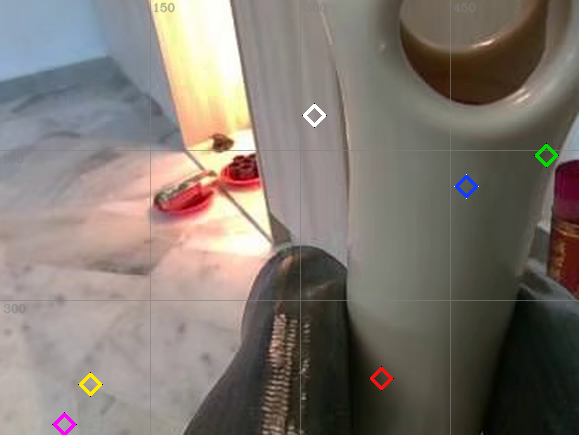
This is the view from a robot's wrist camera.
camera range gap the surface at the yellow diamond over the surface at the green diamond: 1.089 m
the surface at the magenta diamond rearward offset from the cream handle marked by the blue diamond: 1.018 m
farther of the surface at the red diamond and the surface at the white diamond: the surface at the white diamond
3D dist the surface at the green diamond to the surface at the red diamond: 0.033 m
